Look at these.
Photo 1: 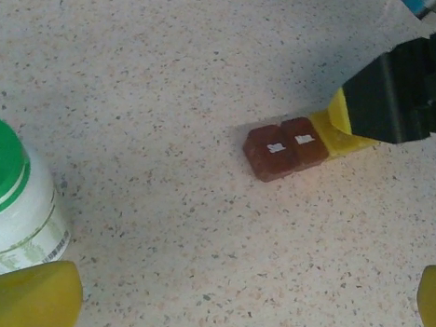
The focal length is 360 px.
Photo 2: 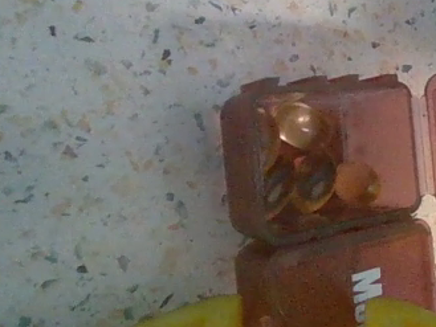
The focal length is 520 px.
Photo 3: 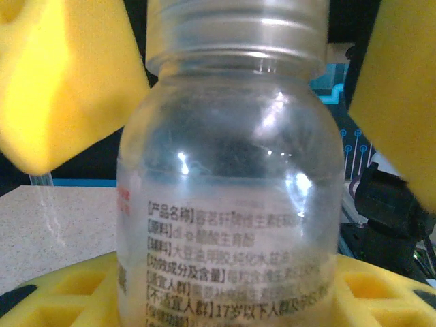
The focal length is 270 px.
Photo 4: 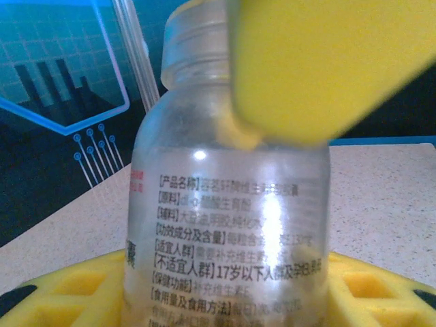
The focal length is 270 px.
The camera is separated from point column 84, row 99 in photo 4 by 0.631 m.
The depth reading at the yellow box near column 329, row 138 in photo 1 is 0.278 m.
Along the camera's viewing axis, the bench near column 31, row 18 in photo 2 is 0.093 m out.
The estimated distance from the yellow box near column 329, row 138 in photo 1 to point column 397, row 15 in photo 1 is 0.249 m.
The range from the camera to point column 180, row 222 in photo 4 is 0.048 m.
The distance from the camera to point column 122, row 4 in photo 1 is 0.330 m.
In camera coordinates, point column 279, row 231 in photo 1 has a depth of 0.261 m.
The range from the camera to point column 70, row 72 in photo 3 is 0.058 m.
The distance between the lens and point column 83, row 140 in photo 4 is 0.626 m.
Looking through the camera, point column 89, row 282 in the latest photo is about 0.071 m away.
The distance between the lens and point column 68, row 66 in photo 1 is 0.288 m.
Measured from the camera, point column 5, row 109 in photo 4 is 0.488 m away.
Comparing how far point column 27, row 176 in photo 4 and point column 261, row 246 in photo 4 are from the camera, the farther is point column 27, row 176 in photo 4.
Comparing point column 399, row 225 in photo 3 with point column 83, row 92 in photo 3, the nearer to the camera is point column 83, row 92 in photo 3.
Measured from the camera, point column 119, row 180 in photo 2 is 0.099 m away.
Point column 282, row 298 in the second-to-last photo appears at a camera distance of 0.051 m.
